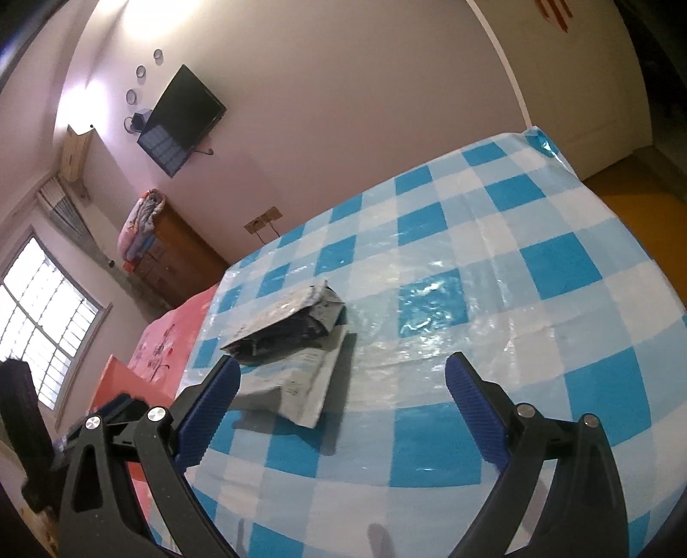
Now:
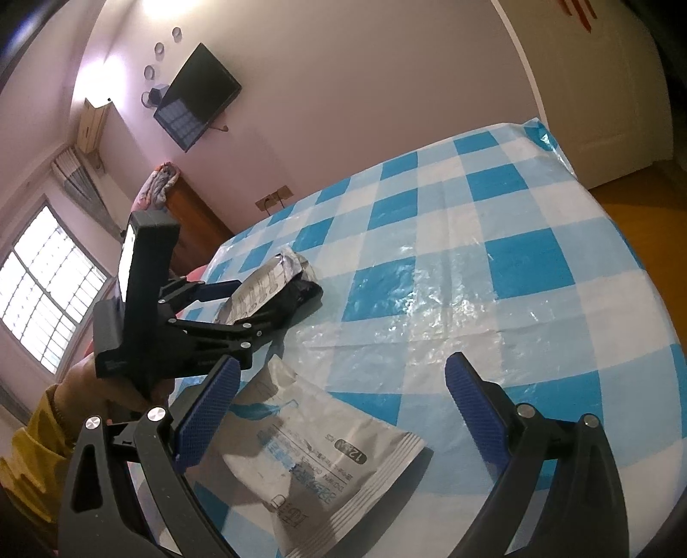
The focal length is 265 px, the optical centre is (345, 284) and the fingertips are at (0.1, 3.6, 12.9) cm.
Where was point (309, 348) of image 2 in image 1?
[367, 368]
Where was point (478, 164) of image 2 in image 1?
[493, 175]
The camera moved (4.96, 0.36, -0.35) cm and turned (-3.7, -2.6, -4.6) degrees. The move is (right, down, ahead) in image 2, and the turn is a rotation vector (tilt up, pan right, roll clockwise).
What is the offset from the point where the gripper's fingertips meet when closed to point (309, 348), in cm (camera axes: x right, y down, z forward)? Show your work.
In image 1: (367, 368)
Lens distortion: small
With the camera's turn undone = (367, 368) rotated by (3.7, 2.6, 4.6) degrees = (373, 352)
Shift in x = 373 - 309 = 64 px
Pixels from centre = 373 - 345 = 28 px
Depth = (focal length * move right - pixels from centre * move ahead) / shift = (265 * 4.96 - 28 * (-0.35)) / 64 = (1314.4 - (-9.8)) / 64 = 1324.2 / 64 = 20.7 cm
Right of the camera ≈ -2.9 cm
Down from the camera ≈ 5.1 cm
Offset = (right, down, depth) - fingertips = (-2.9, 5.1, 20.7) - (0.1, 3.6, 12.9) = (-3.0, 1.5, 7.8) cm
Between the fingers? no
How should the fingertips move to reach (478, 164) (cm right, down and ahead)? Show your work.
In image 1: (493, 175)
Lens distortion: too large to triangulate
Estimated depth ≈ 24.8 cm
Right of the camera ≈ 15.0 cm
Down from the camera ≈ -13.5 cm
Offset = (right, down, depth) - fingertips = (15.0, -13.5, 24.8) - (0.1, 3.6, 12.9) = (14.9, -17.1, 11.9) cm
Between the fingers? no
